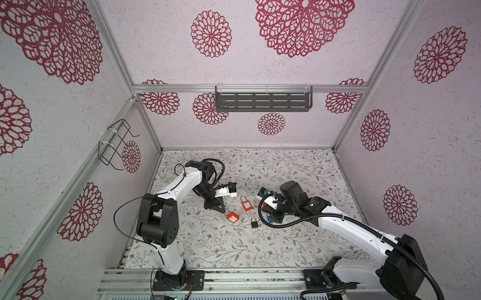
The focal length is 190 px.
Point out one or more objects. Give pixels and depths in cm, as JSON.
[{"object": "aluminium base rail", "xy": [287, 280], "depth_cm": 77.0}]
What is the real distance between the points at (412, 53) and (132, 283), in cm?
144.9
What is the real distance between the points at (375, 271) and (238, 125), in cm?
91.7
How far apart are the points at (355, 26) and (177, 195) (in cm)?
94.8
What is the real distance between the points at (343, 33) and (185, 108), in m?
0.81
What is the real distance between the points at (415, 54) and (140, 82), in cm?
118.4
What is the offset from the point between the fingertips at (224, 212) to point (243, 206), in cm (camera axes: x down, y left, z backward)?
0.5, -9.0, -13.6
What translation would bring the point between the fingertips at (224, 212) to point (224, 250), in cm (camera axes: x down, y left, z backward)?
17.5, 0.0, -1.3
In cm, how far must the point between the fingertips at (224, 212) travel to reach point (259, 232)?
21.1
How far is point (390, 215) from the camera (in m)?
0.84
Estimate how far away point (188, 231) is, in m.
0.89
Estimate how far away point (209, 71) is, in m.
0.89
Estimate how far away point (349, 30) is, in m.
0.77
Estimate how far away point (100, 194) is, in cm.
75.7
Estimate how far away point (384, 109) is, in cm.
87.4
